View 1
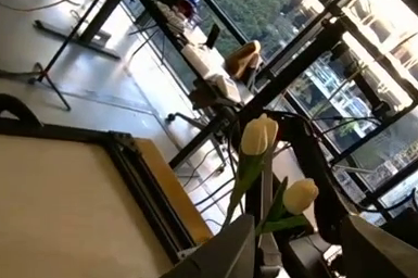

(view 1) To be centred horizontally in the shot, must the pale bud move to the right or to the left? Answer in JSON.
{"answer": "left"}
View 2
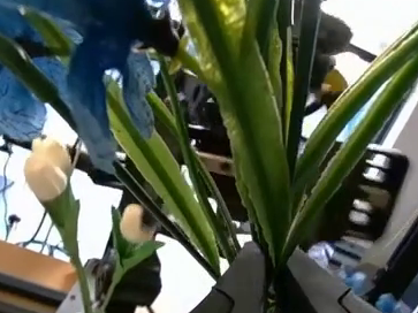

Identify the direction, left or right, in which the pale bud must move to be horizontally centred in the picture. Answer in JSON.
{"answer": "right"}
